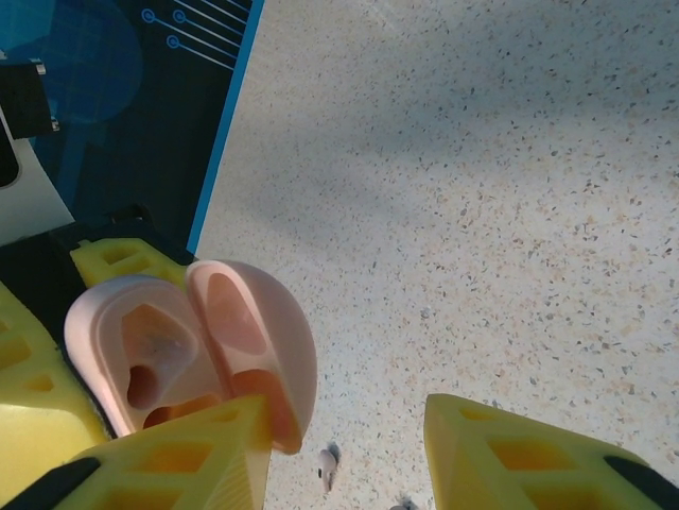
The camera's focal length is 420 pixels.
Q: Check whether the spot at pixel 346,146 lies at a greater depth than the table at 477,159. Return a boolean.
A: True
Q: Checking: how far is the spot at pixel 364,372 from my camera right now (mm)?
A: Maybe 316 mm.
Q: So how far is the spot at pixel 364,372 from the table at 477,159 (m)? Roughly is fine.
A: The distance is about 0.17 m.
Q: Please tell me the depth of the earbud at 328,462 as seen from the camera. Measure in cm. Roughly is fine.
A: It's 32 cm away.
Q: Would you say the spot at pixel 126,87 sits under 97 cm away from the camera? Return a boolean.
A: True
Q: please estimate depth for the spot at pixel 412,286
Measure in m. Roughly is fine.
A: Approximately 0.29 m.
